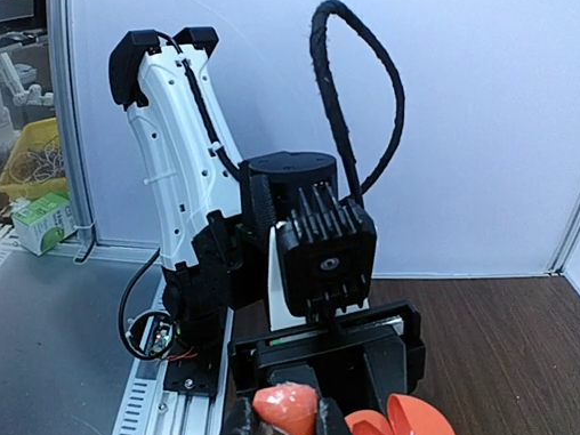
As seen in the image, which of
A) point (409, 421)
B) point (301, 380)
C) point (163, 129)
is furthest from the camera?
point (163, 129)

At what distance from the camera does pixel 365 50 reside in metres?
0.533

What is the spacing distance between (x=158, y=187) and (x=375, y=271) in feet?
1.581

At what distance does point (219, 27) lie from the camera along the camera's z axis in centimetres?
50.7

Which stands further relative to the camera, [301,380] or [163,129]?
[163,129]

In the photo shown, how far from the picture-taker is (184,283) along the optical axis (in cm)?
41.4

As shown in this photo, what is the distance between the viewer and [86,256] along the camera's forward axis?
0.644 m

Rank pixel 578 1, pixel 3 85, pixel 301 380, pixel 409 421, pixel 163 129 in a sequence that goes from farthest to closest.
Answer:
1. pixel 3 85
2. pixel 578 1
3. pixel 163 129
4. pixel 301 380
5. pixel 409 421

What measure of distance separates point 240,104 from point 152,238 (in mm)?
302

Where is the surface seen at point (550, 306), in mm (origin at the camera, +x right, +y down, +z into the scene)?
(507, 174, 623)

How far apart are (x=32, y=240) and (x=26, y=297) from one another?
128 millimetres

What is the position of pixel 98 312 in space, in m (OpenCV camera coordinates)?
(-0.295, 0.148, 0.538)

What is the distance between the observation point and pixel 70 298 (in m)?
0.553

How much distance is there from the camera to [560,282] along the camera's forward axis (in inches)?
27.13

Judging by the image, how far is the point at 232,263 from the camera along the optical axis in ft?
0.958

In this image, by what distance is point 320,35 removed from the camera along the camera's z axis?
5.70 inches

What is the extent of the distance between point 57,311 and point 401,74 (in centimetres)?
65.3

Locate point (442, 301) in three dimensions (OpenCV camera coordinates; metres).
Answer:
(0.265, 0.147, 0.630)

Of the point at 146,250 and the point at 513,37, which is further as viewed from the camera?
the point at 146,250

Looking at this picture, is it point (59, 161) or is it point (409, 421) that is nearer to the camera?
point (409, 421)

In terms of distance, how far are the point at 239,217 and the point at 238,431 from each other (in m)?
0.243

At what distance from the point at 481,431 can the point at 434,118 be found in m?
0.476

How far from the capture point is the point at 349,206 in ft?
0.439
